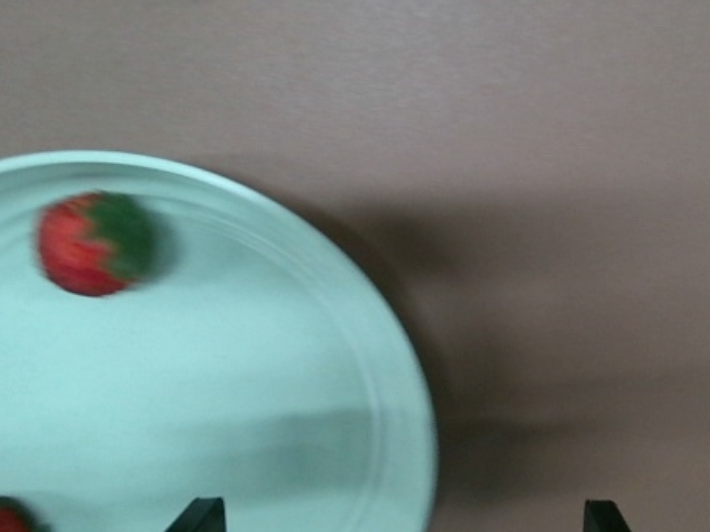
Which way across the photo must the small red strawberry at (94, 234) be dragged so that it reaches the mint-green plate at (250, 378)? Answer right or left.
right
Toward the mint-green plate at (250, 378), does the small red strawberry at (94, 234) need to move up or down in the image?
down
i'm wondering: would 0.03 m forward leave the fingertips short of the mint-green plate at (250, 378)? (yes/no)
yes
